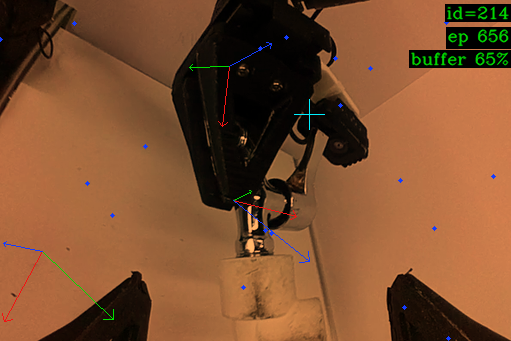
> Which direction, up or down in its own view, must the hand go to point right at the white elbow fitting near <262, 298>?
down
